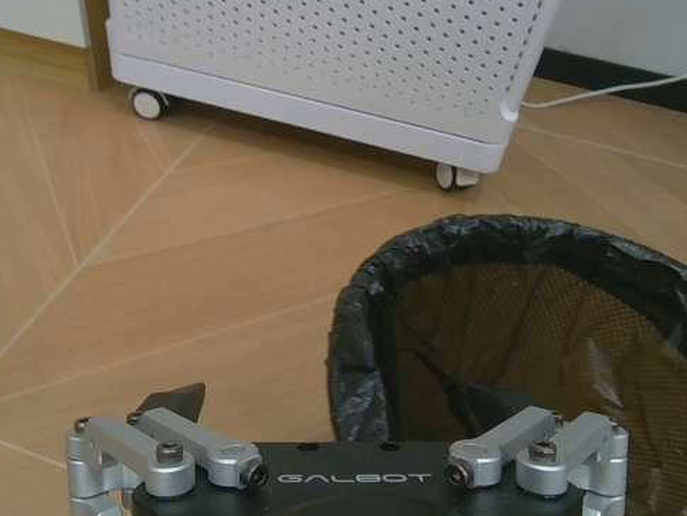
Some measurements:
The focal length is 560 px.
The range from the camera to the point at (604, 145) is 99.4 centimeters.
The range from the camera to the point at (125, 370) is 50.9 centimeters.
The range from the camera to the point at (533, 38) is 63.6 centimeters.
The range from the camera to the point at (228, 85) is 75.4 centimeters.
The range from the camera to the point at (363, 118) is 73.6 centimeters.
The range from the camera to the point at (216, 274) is 62.1 centimeters.
